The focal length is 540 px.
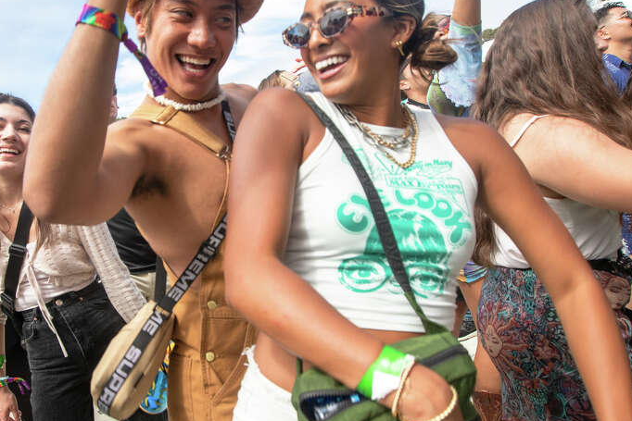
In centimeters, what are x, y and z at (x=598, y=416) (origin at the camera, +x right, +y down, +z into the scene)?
(62, 46, 132)

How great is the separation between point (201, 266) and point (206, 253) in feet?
0.12

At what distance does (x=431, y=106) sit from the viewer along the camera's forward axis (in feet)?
14.4

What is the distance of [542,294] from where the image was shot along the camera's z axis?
6.89 ft

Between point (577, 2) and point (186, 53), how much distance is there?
1636 millimetres

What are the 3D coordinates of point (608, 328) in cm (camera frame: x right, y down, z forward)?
(68, 28, 142)

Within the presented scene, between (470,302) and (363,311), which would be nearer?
(363,311)

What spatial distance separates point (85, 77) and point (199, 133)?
465 mm

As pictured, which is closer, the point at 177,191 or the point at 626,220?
the point at 177,191

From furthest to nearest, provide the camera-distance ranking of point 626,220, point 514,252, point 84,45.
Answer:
point 626,220, point 514,252, point 84,45

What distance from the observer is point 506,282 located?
88.1 inches

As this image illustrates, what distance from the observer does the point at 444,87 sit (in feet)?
12.3

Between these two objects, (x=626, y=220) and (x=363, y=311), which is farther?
(x=626, y=220)

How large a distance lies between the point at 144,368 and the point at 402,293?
25.8 inches

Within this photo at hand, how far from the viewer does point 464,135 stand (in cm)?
153

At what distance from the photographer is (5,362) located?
281cm

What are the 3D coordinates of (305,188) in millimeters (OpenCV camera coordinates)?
(-29, -50, 1224)

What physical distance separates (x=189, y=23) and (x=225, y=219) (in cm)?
55

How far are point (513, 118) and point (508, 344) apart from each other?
0.85 m

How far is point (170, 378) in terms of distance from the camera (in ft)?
4.75

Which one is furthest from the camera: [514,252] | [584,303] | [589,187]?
[514,252]

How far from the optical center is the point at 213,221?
1352 mm

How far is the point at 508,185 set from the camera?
1490 millimetres
